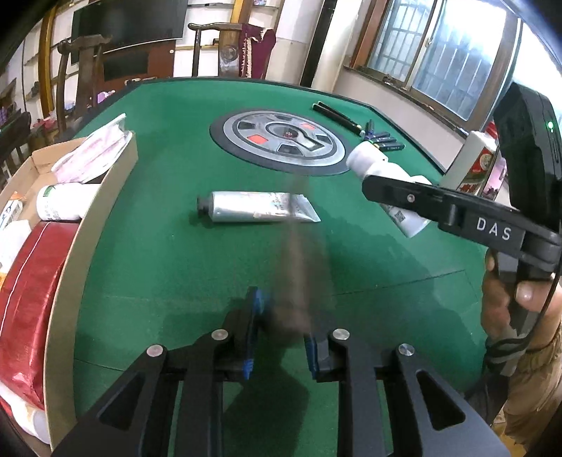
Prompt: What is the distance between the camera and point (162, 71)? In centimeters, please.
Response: 141.5 cm

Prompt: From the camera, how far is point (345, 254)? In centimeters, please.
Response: 17.9 cm

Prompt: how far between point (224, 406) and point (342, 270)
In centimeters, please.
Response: 13.1 cm

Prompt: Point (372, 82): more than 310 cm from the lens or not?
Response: no

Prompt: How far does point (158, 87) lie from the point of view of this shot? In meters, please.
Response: 0.419 m

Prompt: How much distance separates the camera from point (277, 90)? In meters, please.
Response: 0.505 m

